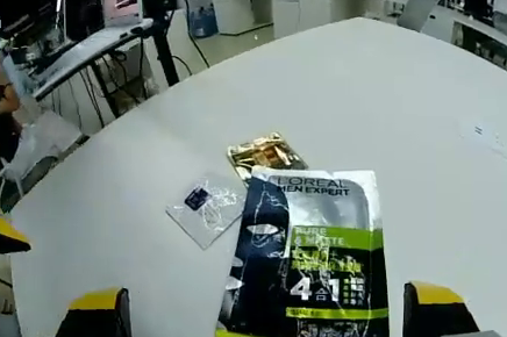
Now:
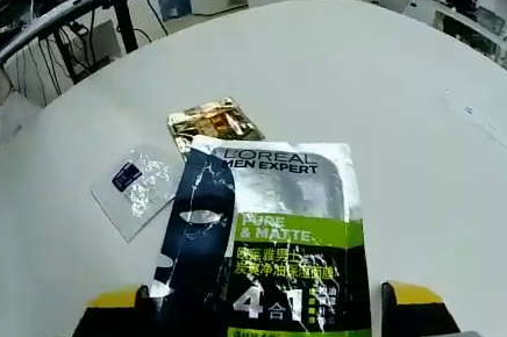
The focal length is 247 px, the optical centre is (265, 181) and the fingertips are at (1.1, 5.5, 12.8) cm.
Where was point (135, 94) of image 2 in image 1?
[186, 124]
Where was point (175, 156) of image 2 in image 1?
[237, 182]
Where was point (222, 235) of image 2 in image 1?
[281, 242]
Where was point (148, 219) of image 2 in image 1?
[220, 231]
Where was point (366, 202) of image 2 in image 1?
[388, 216]
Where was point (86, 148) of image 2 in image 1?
[152, 172]
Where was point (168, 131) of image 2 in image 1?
[227, 161]
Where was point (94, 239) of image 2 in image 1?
[173, 248]
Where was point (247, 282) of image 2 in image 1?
[300, 275]
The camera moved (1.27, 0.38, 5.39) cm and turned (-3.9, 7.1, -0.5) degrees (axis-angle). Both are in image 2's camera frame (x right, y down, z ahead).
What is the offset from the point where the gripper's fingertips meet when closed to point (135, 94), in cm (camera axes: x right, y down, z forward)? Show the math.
Same point in image 1: (186, 124)
Lens distortion: too large to triangulate
Estimated depth ≈ 24.6 cm
Right of the camera ≈ -15.1 cm
Down from the camera ≈ -10.2 cm
From the fingertips = (right, down, depth) - fingertips = (-15.1, -10.2, 24.6) - (1.1, 5.5, 12.8) = (-16.2, -15.7, 11.8) cm
Would the fingertips close on that exact spot? no
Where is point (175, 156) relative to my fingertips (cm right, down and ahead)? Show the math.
Same point in image 1: (237, 182)
Lens distortion: too large to triangulate
Estimated depth ≈ 18.2 cm
Right of the camera ≈ -7.0 cm
Down from the camera ≈ -2.0 cm
From the fingertips = (right, down, depth) - fingertips = (-7.0, -2.0, 18.2) - (1.1, 5.5, 12.8) = (-8.1, -7.5, 5.4) cm
Would the fingertips close on that exact spot? no
